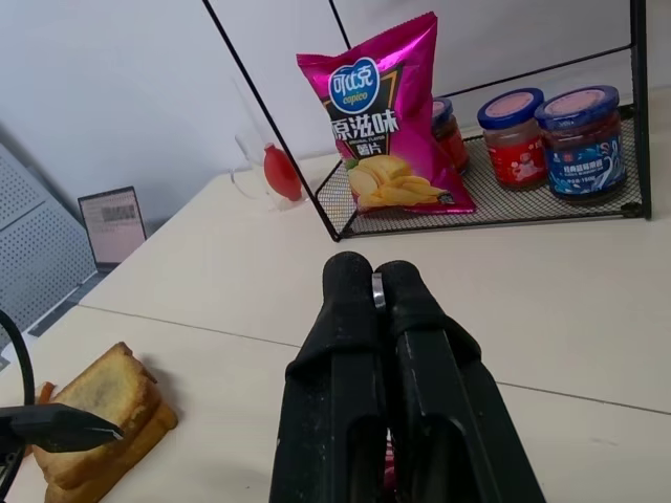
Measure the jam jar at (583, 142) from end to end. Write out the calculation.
Real size ≈ 9.1 cm
Edges: (574, 92), (596, 203)
Size in the image = √((596 - 574)² + (203 - 92)²) = 113 px
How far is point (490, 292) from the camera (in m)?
0.32
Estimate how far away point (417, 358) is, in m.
0.06
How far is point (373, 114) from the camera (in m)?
0.36
